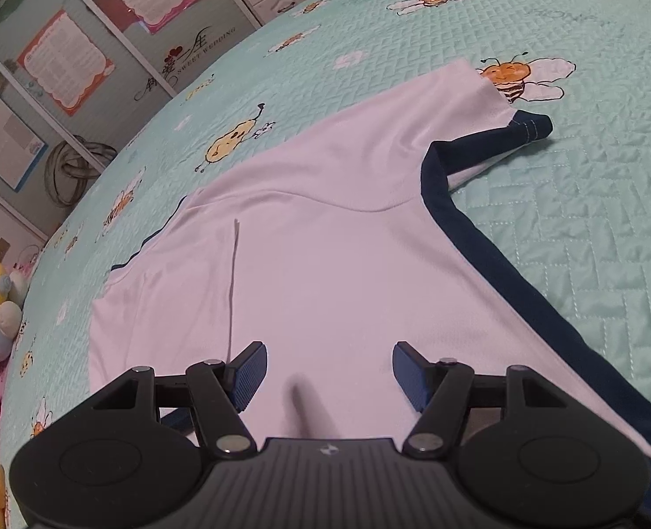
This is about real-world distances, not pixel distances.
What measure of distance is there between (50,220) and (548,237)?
2.573 m

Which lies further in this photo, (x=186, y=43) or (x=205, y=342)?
(x=186, y=43)

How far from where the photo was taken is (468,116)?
0.733 feet

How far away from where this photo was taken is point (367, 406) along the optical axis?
0.489 ft

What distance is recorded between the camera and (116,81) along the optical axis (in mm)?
1461

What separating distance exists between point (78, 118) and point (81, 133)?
10.5cm

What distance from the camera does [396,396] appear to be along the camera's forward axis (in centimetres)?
14.6

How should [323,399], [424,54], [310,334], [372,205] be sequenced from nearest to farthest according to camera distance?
[323,399] < [310,334] < [372,205] < [424,54]

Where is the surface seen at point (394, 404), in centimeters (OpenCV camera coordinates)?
(3.3, 6.7, 14.4)

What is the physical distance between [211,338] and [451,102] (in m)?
0.270

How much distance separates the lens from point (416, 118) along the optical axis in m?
0.250

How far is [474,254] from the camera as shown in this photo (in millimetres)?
157

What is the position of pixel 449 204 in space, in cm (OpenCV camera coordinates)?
(7.4, -3.6, 18.4)

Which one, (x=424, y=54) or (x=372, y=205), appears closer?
(x=372, y=205)

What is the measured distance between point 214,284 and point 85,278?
41.0 centimetres

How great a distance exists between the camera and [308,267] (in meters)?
0.220

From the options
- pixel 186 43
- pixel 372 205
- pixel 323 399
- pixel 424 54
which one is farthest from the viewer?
pixel 186 43

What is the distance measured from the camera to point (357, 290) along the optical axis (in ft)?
0.629

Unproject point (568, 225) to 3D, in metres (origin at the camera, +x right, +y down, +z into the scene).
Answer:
(0.133, -0.022, 0.143)

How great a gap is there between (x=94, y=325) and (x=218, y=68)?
0.849m

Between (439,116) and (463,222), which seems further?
(439,116)

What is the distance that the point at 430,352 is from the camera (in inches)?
5.92

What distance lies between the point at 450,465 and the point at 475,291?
0.378ft
